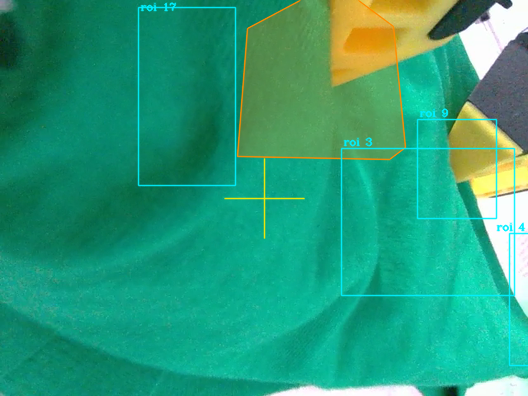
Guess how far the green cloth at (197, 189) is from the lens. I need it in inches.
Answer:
2.4 in
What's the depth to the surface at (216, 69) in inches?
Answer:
2.4 in
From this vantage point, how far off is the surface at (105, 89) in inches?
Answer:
2.4 in
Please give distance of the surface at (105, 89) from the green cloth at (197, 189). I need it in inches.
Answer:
1.0 in
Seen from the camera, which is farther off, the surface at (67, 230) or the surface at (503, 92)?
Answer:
The surface at (503, 92)
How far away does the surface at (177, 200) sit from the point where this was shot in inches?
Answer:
2.4 in
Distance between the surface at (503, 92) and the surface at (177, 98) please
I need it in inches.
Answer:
6.3 in
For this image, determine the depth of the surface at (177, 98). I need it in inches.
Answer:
2.4 in
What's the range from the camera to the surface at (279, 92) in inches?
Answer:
2.4 in
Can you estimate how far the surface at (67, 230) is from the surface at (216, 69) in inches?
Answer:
1.6 in
